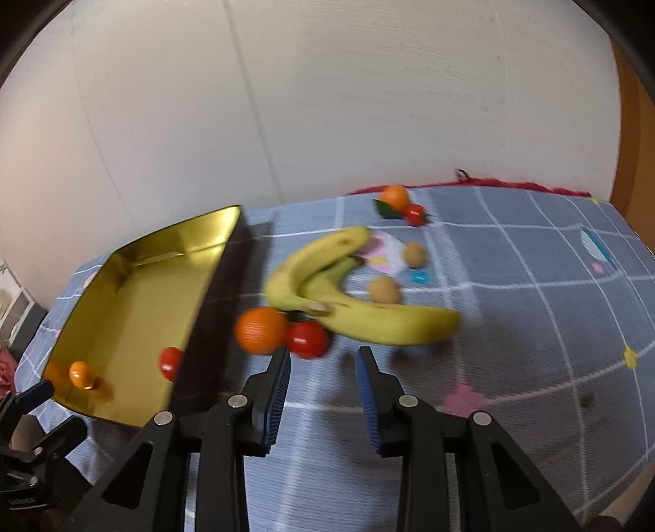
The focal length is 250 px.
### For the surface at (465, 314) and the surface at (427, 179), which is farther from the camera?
I think the surface at (427, 179).

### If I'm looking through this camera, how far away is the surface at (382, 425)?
Depth: 7.0 cm.

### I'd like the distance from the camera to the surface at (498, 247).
It's 22.9 cm away.

